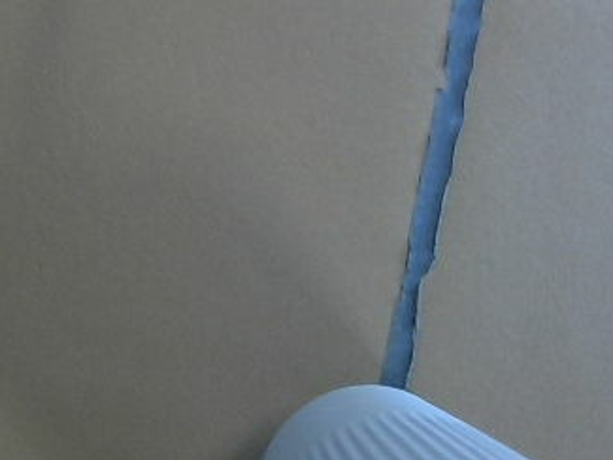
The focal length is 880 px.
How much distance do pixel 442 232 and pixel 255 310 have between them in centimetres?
6.0

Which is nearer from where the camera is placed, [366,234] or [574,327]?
[366,234]

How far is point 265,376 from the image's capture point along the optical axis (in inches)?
9.68

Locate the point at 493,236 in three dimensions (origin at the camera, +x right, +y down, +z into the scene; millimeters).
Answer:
(55, 2, 267)

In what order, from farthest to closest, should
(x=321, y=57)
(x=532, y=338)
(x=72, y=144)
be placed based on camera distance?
(x=532, y=338) → (x=321, y=57) → (x=72, y=144)

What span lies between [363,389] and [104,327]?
7.6cm

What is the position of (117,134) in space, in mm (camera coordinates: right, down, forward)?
(-51, -26, 233)

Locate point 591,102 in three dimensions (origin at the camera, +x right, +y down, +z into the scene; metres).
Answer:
(0.086, -0.039, 0.277)

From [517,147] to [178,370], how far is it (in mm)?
120

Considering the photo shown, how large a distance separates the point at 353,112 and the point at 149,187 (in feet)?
0.205

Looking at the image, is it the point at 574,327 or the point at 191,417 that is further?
the point at 574,327

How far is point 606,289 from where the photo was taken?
0.279 meters

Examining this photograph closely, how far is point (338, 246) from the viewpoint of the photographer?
0.829ft

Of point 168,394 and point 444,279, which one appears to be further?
point 444,279

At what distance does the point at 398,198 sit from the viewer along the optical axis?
0.847ft

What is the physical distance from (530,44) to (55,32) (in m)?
0.140

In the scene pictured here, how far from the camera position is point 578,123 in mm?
276

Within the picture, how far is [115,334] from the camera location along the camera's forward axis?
9.18 inches

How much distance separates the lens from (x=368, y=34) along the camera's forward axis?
0.255 m

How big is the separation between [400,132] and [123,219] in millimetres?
84

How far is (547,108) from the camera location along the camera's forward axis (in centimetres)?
27.3

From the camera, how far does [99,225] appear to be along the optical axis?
0.232 meters

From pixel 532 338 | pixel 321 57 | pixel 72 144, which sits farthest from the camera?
pixel 532 338
